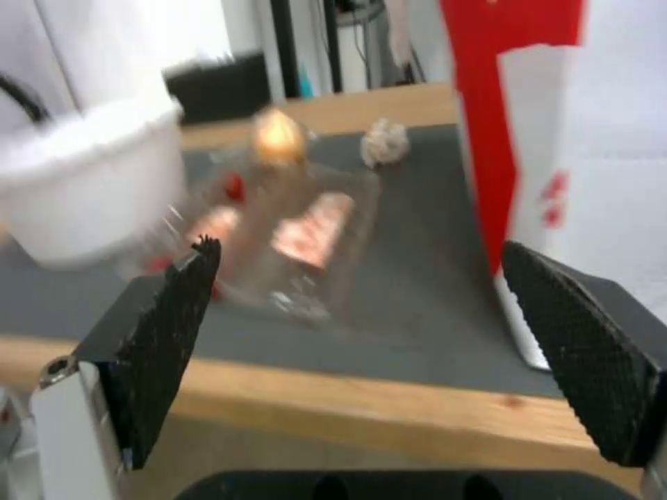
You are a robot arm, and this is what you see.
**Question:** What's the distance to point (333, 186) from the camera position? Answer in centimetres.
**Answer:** 42.0

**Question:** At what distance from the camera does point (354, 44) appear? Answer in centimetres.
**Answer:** 186.4

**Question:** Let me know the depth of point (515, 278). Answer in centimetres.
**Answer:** 11.3

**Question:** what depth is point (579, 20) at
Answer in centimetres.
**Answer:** 14.1

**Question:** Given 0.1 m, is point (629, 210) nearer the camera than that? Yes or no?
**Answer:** no

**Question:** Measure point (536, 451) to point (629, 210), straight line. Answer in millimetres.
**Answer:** 100

